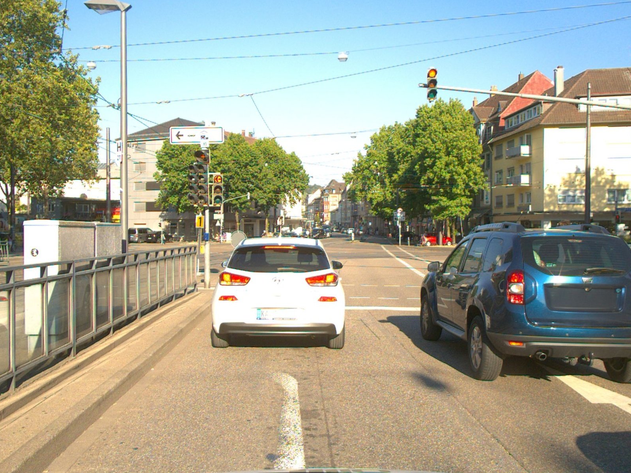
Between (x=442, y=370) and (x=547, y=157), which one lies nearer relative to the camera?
(x=442, y=370)

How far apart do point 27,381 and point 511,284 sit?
15.3ft

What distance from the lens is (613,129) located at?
59.0 m

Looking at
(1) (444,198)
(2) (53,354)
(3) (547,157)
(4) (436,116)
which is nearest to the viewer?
(2) (53,354)

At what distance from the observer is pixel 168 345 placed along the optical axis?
813cm

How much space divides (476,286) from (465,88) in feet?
39.8

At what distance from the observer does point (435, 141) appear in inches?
2607

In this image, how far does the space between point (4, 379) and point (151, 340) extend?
3324 mm

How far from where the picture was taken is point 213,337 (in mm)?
9421

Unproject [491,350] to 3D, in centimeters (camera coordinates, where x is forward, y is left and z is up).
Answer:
(672, -184, -114)

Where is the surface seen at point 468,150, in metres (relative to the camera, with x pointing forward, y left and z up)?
(64.94, -15.58, 8.32)

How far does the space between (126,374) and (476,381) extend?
3.66m

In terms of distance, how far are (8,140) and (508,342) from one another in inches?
1681

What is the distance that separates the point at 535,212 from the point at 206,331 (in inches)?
2125

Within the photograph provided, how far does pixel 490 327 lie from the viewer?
6694 mm

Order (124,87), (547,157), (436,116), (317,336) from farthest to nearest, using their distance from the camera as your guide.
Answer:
1. (436,116)
2. (547,157)
3. (124,87)
4. (317,336)

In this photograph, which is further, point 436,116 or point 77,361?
point 436,116

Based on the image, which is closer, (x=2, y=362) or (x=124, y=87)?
(x=2, y=362)

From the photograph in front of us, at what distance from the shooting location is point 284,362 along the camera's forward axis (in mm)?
7645

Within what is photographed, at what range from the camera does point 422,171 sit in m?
69.4

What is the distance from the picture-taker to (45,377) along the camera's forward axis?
574 cm

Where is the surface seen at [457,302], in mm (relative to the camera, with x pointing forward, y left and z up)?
(8142, -1807, -798)

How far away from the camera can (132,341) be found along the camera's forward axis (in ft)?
26.6
